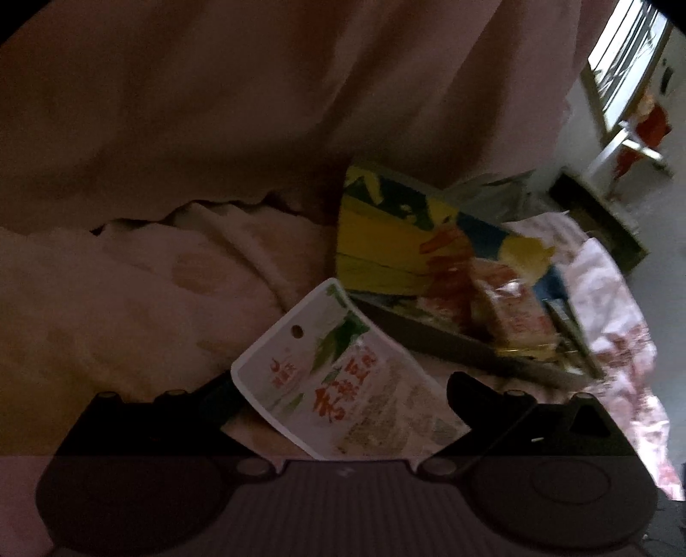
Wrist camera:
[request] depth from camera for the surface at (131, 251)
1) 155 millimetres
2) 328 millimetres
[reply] 1
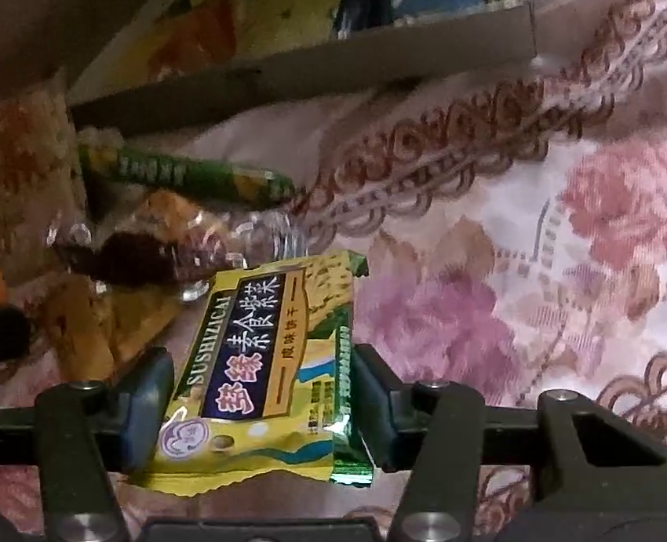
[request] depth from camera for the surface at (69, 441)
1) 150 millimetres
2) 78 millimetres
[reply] 2
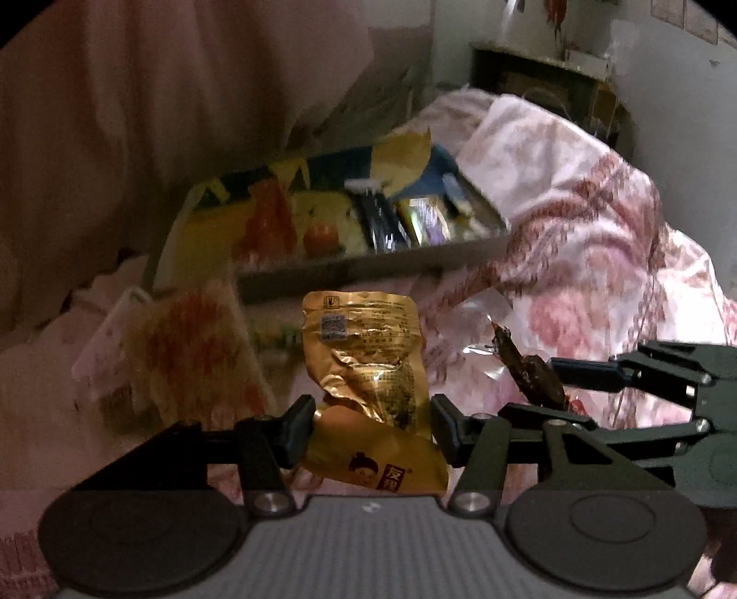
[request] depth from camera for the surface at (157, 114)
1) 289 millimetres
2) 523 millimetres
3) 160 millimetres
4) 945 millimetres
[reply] 1
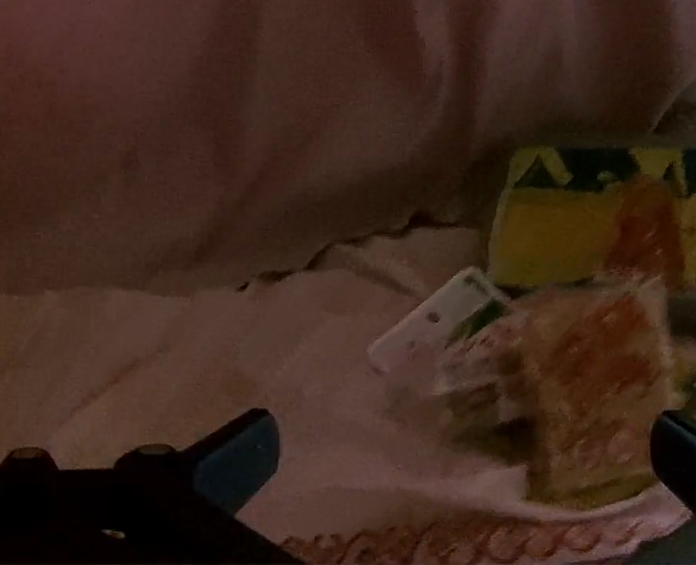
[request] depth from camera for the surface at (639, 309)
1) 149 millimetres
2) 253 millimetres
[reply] 2
